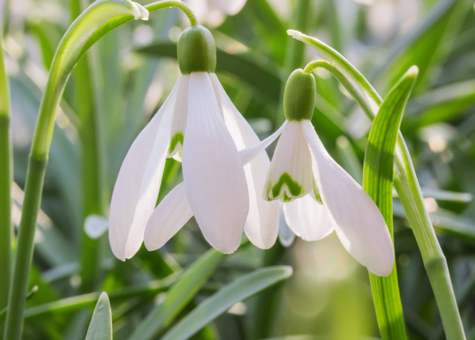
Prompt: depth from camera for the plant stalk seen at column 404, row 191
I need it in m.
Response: 0.090 m

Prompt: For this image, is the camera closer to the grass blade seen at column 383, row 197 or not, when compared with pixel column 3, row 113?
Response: yes

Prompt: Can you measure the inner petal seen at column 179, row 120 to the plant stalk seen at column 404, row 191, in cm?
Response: 3.1 cm

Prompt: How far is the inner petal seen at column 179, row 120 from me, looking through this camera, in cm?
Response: 9.3 cm

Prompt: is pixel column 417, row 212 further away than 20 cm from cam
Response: no

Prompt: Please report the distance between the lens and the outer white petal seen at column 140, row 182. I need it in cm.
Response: 9.0 cm

